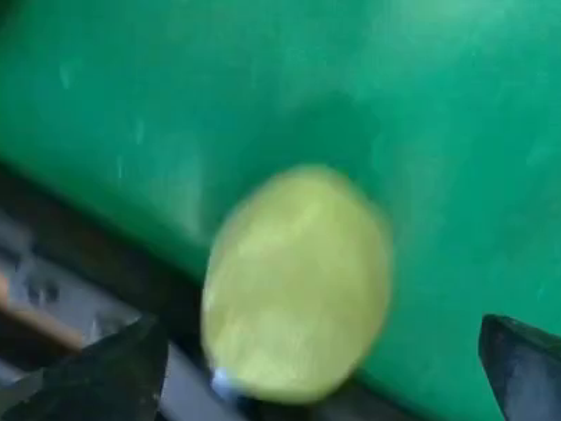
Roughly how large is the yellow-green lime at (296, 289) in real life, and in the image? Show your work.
True size ~ 6.0 cm
Opposite edges: (282, 402), (313, 166)
Apparent size = sqrt((313 - 282)**2 + (402 - 166)**2) = 238 px
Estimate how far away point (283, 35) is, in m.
0.104
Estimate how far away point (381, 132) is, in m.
0.113
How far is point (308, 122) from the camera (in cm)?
11.3
